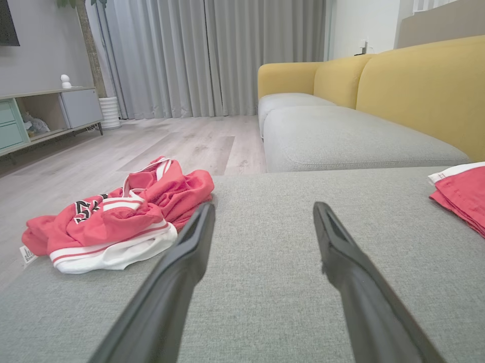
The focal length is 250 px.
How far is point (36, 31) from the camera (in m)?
2.152
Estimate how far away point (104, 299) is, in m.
0.223
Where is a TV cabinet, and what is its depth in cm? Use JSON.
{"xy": [1, 126], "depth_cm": 154.2}
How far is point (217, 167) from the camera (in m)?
1.617
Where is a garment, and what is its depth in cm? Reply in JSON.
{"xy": [116, 217], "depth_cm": 25.4}
